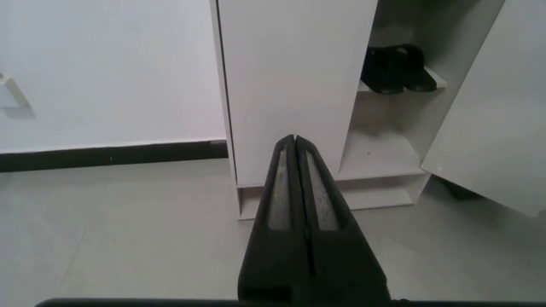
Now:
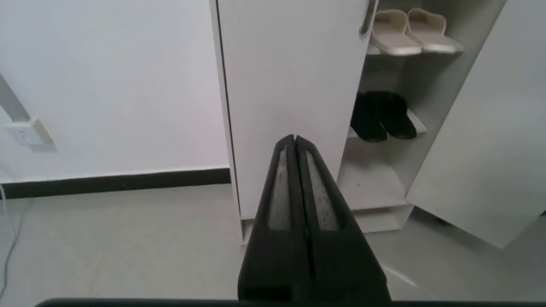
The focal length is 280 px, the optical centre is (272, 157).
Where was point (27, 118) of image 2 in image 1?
[0, 77]
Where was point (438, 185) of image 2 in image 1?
[459, 147]
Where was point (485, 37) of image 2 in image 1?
out of view
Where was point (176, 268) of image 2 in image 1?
[166, 244]
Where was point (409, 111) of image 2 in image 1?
[426, 67]
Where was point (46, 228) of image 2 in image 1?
[24, 204]
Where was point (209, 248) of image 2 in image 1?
[203, 224]
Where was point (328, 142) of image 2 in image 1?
[337, 90]
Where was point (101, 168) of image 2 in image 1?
[85, 138]
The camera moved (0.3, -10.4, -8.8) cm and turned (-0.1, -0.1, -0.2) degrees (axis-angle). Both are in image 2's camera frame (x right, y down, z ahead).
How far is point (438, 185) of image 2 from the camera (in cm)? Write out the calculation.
Match in image 1: (459, 147)
Lens distortion: small
With the camera's turn undone = (459, 147) rotated by (0.1, 0.1, 0.2) degrees = (460, 147)
Disparity in y = 147 − 185 = -38 px
Pixels from centre = 147 − 157 = -10 px
Depth = (focal length × move down − pixels from centre × move ahead) / disparity = (280 × (-10.4) − (-10) × (-8.8)) / (-38) = (-2912 − 88) / (-38) = -3000 / (-38) = 78.9 cm
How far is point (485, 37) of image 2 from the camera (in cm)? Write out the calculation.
Match in image 1: out of view, so can't triangulate
Estimated depth ≈ 54.8 cm
